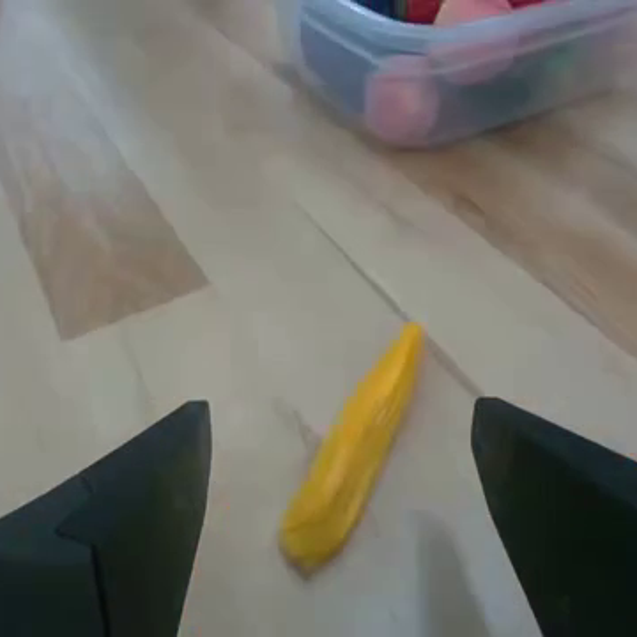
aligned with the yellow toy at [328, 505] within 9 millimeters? no
